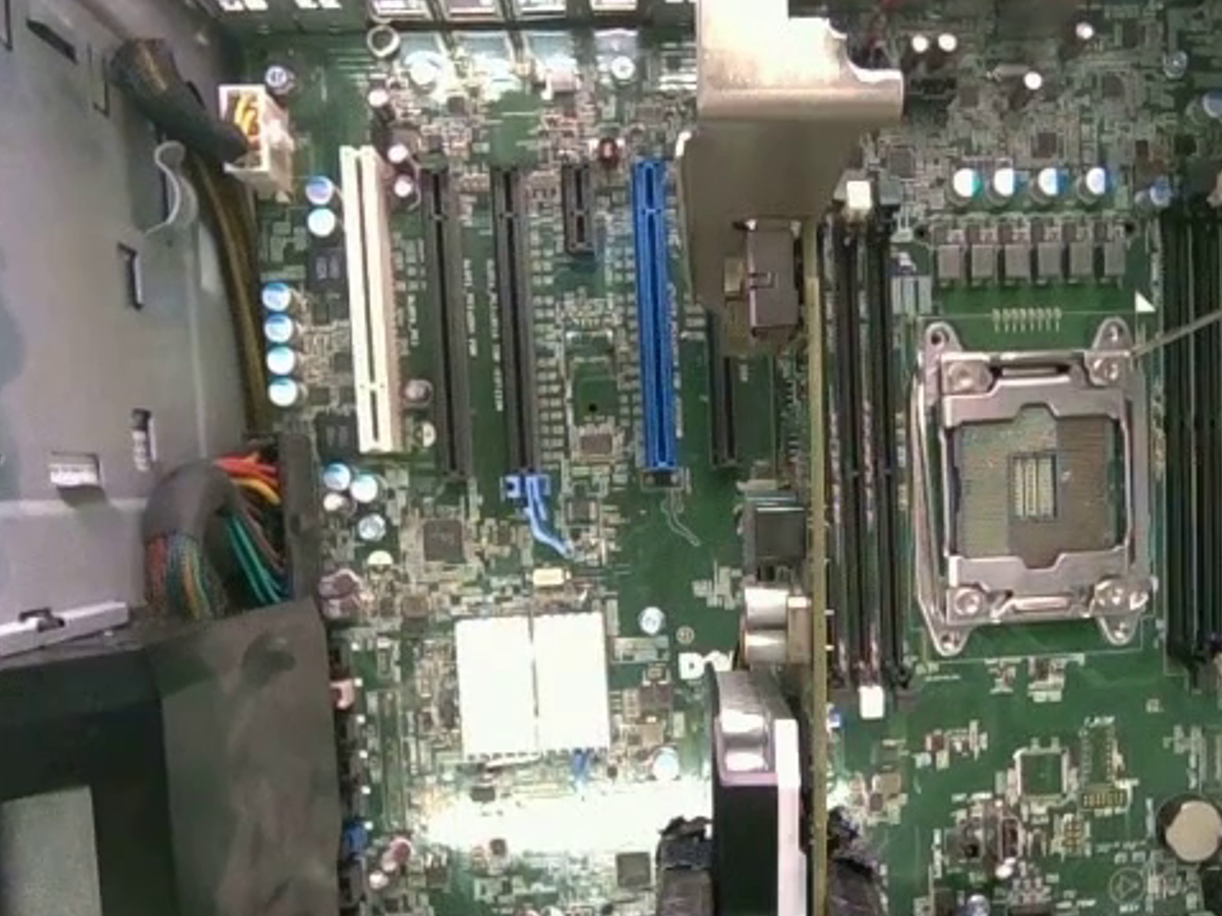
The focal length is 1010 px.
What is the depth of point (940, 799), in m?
0.321
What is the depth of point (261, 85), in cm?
29.0
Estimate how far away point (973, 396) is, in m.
0.307
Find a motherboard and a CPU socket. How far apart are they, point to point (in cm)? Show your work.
Motherboard: at (559, 473), depth ≈ 30.5 cm
CPU socket: at (1031, 503), depth ≈ 31.3 cm
Difference in the image plane ≈ 14.6 cm
Depth difference = 31.3 − 30.5 = 0.8 cm
Distance = √(difference in the image plane² + depth difference²) = √(14.6² + 0.8²) = 14.6 cm
